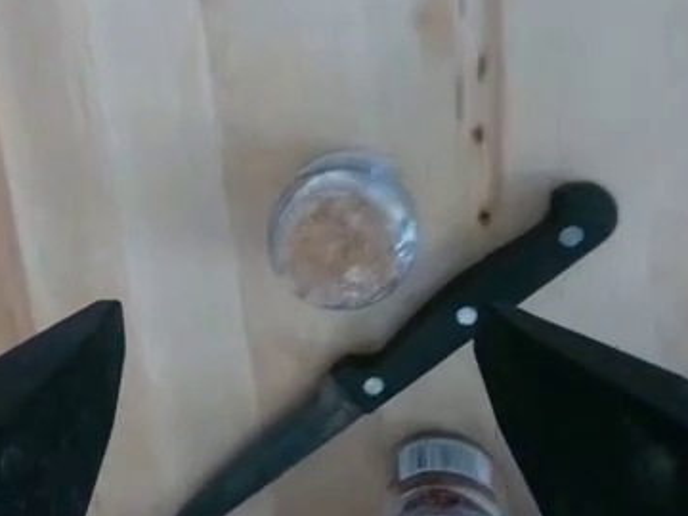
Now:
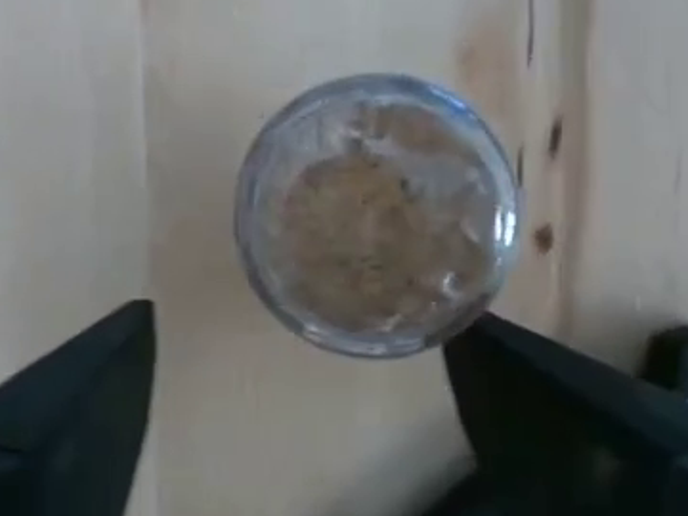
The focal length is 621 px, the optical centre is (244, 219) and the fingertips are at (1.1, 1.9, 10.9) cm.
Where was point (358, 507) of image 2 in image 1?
[372, 320]
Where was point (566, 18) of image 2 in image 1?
out of view
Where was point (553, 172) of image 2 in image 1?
[482, 91]
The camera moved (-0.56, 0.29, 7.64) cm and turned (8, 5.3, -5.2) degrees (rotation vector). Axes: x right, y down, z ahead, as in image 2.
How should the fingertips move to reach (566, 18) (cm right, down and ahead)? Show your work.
In image 1: out of view, so can't triangulate
Depth: about 12.7 cm
Right of the camera = (x - centre x) * depth / focal length = (566 - 244) * 12.7 / 621 = 6.6 cm
Down from the camera = (y - centre y) * depth / focal length = (18 - 219) * 12.7 / 621 = -4.1 cm
Offset = (right, down, depth) - fingertips = (6.6, -4.1, 12.7) - (1.1, 1.9, 10.9) = (5.5, -6.0, 1.8) cm
Between the fingers? no
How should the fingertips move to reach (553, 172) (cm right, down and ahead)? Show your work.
In image 1: (482, 91)
Lens distortion: small
Without the rotation = (482, 91) rotated by (-8, -5.3, 5.2) degrees = (421, 200)
Parallax in x = 421 - 553 = -132 px
Pixels from centre = 421 - 244 = 177 px
Depth = (focal length * move right - pixels from centre * move ahead) / parallax = (621 * (-0.56) - 177 * 7.64) / (-132) = (-347.76 - 1352.28) / (-132) = -1700.04 / (-132) = 12.9 cm
Right of the camera = (x - centre x) * depth / focal length = (553 - 244) * 12.9 / 621 = 6.4 cm
Down from the camera = (y - centre y) * depth / focal length = (172 - 219) * 12.9 / 621 = -1.0 cm
Offset = (right, down, depth) - fingertips = (6.4, -1.0, 12.9) - (1.1, 1.9, 10.9) = (5.3, -2.9, 2.0) cm
Between the fingers? no
